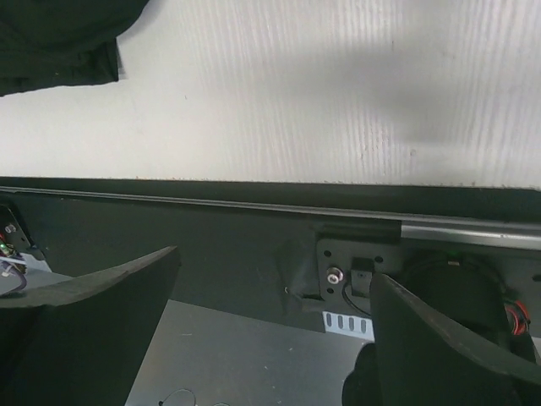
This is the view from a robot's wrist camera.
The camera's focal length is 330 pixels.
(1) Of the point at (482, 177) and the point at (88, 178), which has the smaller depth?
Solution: point at (482, 177)
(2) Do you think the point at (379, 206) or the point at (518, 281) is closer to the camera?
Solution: point at (518, 281)
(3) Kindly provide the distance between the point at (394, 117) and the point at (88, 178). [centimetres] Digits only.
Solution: 29.2
